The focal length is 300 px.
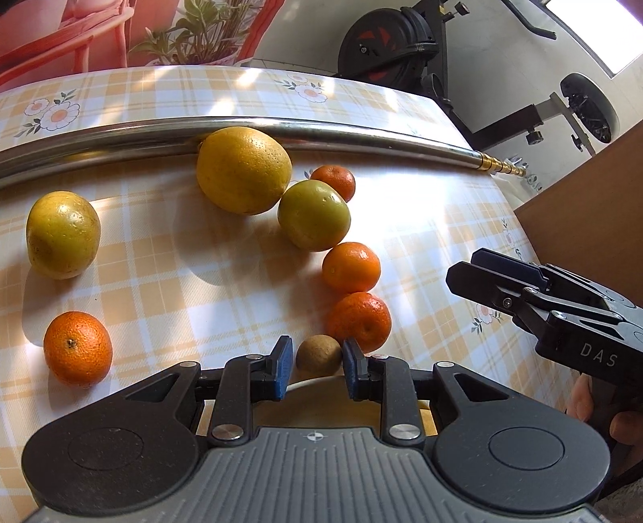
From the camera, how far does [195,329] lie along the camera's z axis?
15.7 centimetres

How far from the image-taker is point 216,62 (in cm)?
64.0

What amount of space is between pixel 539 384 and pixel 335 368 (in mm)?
327

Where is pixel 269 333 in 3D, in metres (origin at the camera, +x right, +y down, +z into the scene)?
(-0.028, 0.036, 0.176)

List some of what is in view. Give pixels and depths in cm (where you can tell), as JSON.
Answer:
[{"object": "small brown fruit", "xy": [318, 353], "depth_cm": 14.4}, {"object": "table", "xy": [422, 133]}]

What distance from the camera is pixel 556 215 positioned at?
40.2cm

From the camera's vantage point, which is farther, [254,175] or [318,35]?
[318,35]

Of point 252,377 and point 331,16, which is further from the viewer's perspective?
point 331,16

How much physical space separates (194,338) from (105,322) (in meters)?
0.053

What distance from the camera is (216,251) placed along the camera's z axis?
0.595ft

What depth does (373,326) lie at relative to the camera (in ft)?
0.568

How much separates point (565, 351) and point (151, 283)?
213mm

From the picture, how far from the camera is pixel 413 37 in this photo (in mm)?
796

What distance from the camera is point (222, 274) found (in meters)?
0.177

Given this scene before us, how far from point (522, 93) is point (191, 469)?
1.355 metres

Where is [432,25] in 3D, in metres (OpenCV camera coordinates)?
(0.414, -0.876, 0.737)

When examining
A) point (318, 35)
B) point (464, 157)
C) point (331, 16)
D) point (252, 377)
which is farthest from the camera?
point (318, 35)

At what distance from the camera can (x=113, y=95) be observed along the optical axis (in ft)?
0.624
